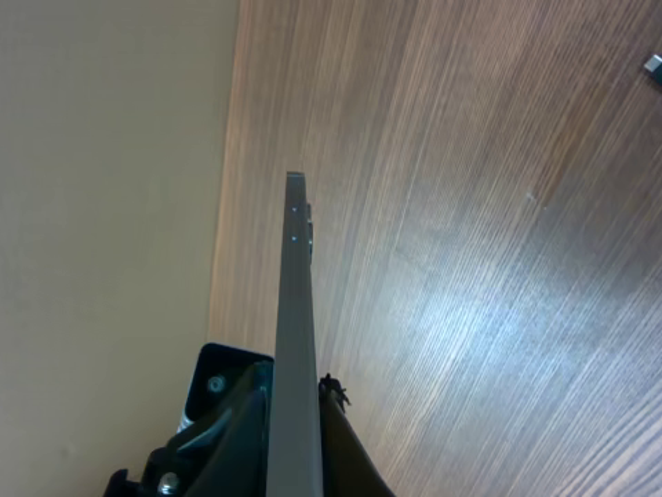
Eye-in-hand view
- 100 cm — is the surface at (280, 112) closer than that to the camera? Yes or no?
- Yes.
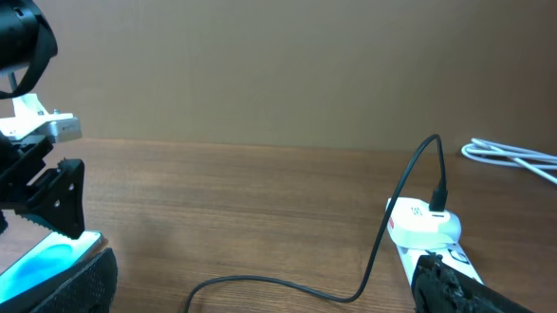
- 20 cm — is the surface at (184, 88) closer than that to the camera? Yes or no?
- No.
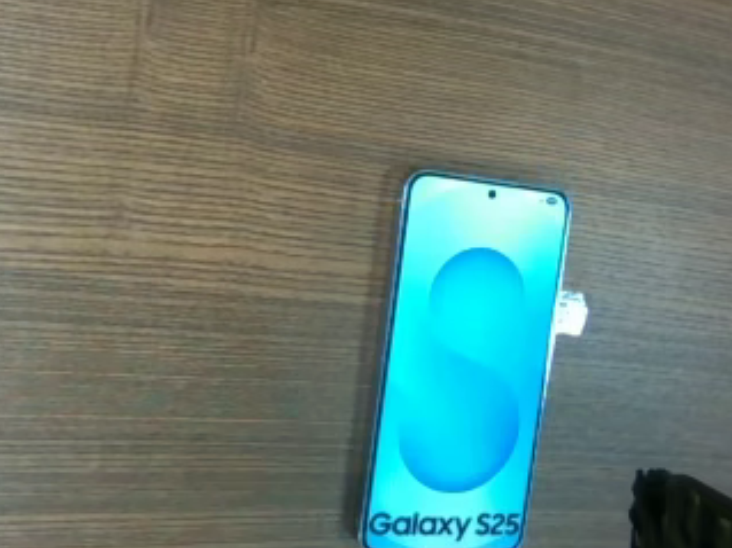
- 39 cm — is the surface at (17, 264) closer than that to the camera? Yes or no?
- Yes.
